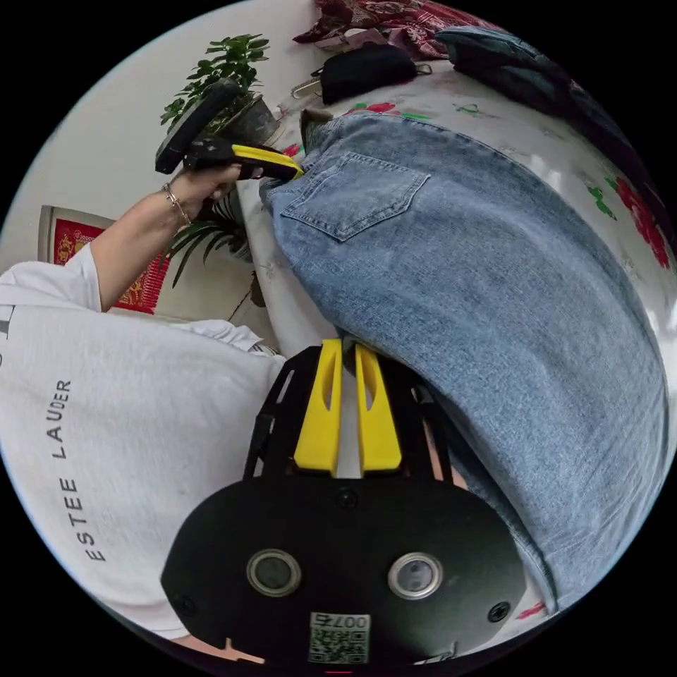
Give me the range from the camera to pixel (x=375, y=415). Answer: around 2.9 in
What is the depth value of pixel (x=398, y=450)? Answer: around 2.4 in
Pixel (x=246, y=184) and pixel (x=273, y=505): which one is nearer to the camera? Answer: pixel (x=273, y=505)
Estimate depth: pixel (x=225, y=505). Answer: around 1.5 in
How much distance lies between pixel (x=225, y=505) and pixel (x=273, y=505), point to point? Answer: around 0.6 in
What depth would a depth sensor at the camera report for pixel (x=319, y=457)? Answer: around 2.4 in
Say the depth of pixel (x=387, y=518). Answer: around 1.5 in
